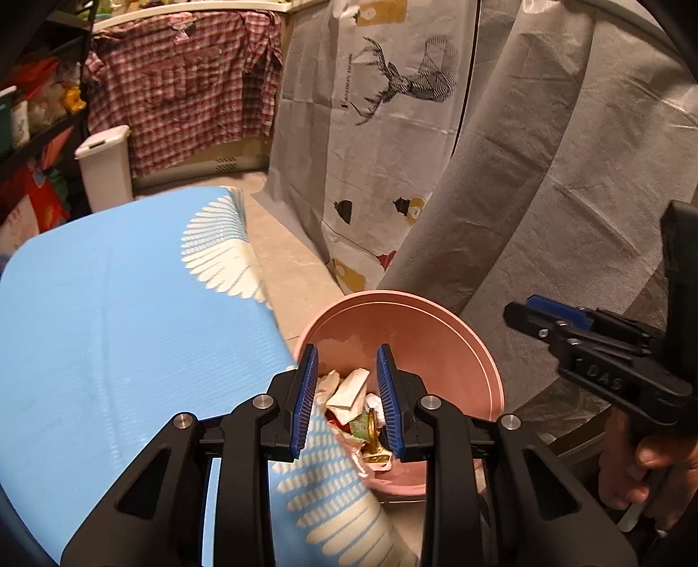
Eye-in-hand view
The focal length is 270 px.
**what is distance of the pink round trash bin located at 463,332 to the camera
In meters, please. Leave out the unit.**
0.334

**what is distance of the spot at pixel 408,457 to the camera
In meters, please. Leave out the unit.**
0.062

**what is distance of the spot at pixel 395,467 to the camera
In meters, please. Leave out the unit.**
0.360

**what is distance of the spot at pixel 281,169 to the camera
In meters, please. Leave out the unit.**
0.915

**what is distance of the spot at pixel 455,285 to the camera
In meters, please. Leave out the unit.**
0.392

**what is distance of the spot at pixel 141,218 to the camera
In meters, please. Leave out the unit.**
0.300

